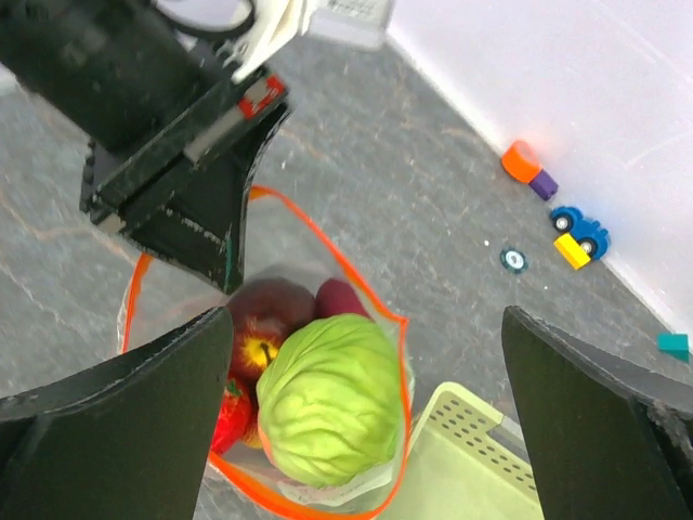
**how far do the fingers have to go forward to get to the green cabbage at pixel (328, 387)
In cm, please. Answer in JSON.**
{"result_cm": 2.0}

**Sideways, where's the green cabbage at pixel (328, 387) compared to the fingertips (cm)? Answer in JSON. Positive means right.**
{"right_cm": -2.1}

